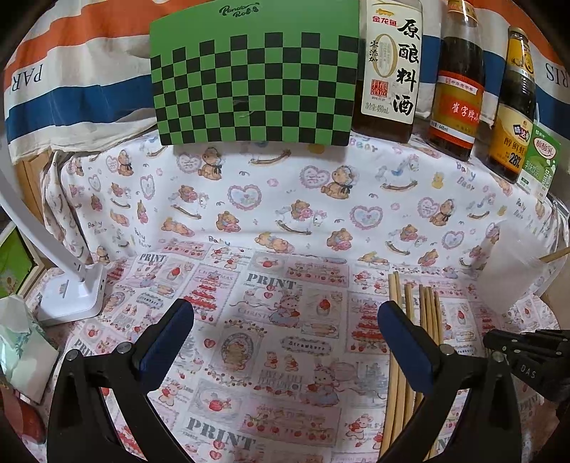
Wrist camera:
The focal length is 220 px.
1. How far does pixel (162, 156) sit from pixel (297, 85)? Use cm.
16.2
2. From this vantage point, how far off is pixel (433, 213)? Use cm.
20.6
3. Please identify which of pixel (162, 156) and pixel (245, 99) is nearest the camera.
pixel (245, 99)
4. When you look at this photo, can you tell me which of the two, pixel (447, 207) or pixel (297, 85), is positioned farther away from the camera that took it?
pixel (447, 207)
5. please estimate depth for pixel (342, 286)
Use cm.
23.4
